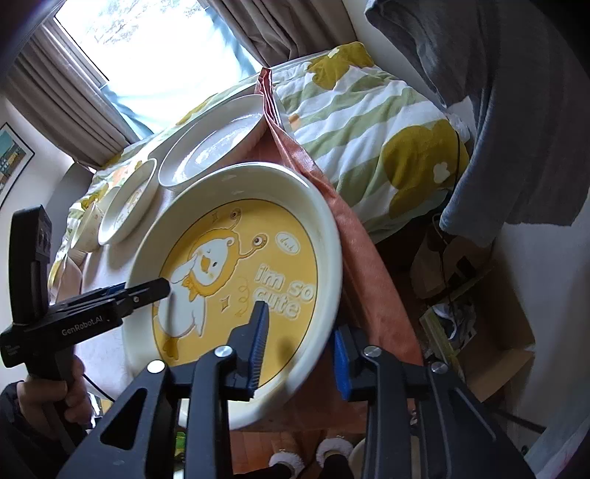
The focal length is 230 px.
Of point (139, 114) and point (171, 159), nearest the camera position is point (171, 159).
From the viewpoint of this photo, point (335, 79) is 558 millimetres away.
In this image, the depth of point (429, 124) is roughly 395 millimetres.
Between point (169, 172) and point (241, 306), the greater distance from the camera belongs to point (169, 172).
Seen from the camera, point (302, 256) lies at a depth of 146 millimetres.
